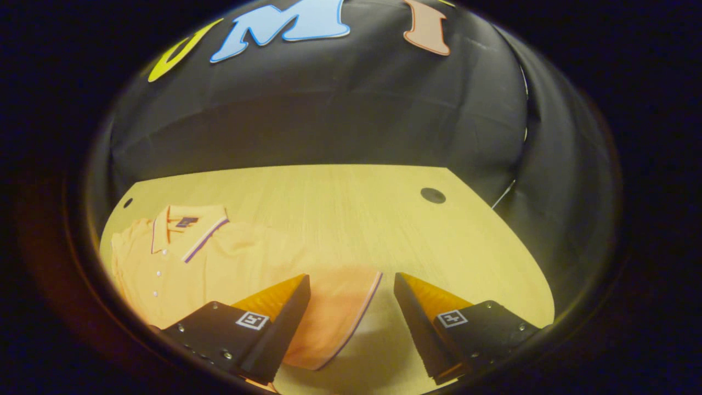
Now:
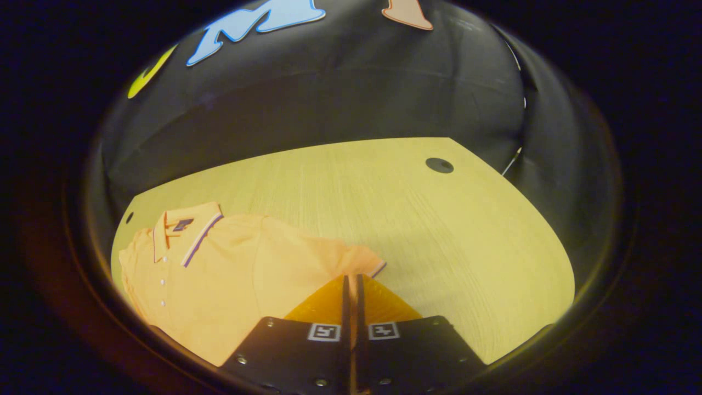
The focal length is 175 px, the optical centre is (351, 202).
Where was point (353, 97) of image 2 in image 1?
[363, 122]
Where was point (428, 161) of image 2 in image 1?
[422, 191]
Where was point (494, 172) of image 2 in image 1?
[484, 205]
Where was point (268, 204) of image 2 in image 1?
[273, 216]
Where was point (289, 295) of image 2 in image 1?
hidden
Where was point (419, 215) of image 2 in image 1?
[408, 240]
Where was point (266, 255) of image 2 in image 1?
[267, 262]
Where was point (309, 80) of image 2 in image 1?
[325, 100]
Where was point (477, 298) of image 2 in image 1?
hidden
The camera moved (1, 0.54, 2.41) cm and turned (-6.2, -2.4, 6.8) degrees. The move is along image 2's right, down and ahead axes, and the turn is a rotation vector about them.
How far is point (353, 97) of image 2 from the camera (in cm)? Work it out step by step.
Same point in image 1: (363, 122)
Lens distortion: too large to triangulate
Depth by eye ~ 30.4 cm
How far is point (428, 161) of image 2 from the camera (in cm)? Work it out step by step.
Same point in image 1: (422, 191)
Lens distortion: too large to triangulate
Depth by eye ~ 28.1 cm
